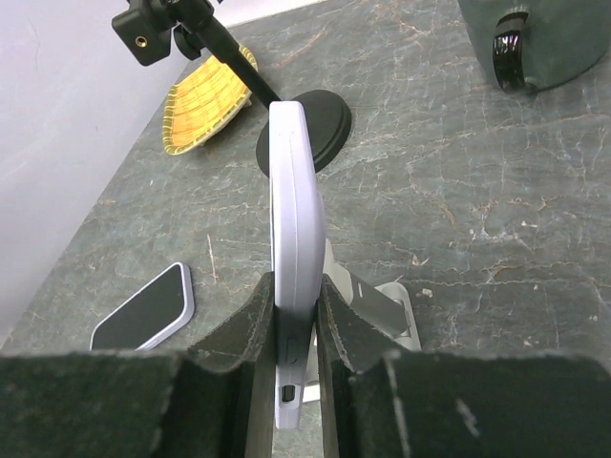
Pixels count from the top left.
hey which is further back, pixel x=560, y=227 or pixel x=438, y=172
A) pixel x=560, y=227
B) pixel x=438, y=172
B
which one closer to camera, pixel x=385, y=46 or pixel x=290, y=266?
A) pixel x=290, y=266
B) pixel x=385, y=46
A
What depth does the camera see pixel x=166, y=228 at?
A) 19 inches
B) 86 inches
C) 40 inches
A
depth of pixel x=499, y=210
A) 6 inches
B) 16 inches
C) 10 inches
C
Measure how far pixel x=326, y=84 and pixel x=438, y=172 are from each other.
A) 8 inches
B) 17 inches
A
